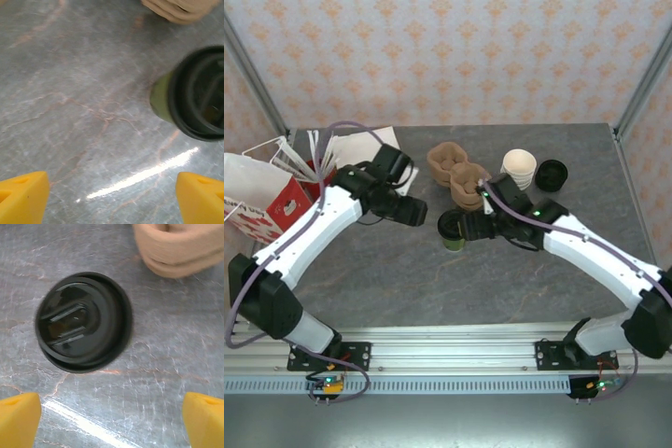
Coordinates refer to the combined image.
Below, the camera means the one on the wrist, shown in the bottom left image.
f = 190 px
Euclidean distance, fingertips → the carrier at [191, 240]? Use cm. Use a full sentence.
Distance from the claw tips to the carrier at [191, 240] is estimated at 14.1 cm.
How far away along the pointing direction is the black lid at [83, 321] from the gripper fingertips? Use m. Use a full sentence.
Counting only the direction the gripper points, the black lid at [83, 321] is ahead of the jaw tips by 0.072 m.
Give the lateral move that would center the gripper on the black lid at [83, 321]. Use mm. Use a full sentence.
The off-center distance of the black lid at [83, 321] from the gripper centerline is 22 mm to the left.
